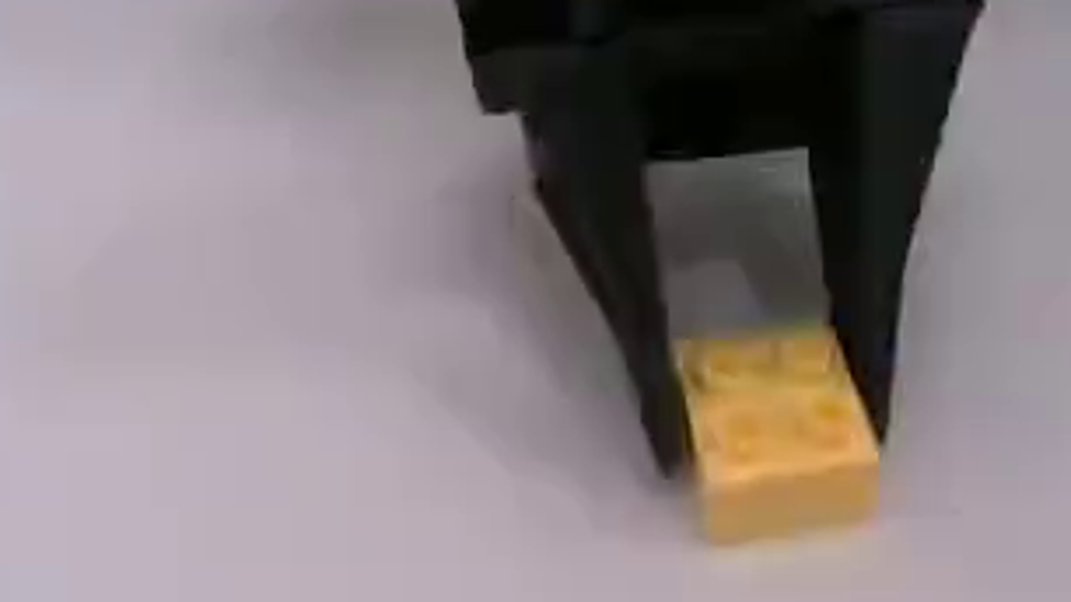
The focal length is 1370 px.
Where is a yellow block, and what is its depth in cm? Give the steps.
Location: (775, 414)
Edges: (767, 339), (797, 532)
Size in pixels = √((797 - 767)² + (532 - 339)²) = 195 px
Actual size ≈ 3.8 cm
Depth = focal length · actual size / size in pixels = 1370 · 3.8 / 195 = 26.7 cm
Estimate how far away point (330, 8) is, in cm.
38.8
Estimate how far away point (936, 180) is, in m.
0.321
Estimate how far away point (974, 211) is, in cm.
31.4
